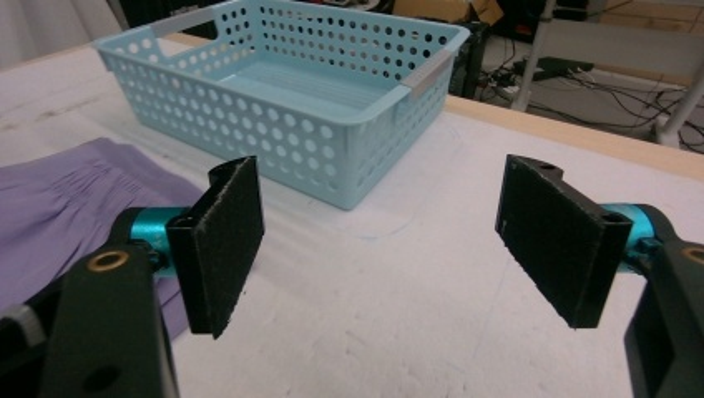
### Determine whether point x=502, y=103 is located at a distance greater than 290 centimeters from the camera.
No.

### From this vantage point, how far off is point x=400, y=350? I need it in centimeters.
Around 19.2 centimeters.

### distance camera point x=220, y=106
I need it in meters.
Around 0.277 meters.

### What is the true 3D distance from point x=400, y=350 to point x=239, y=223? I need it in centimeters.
Around 13.7 centimeters.

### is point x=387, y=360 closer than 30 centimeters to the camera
Yes.

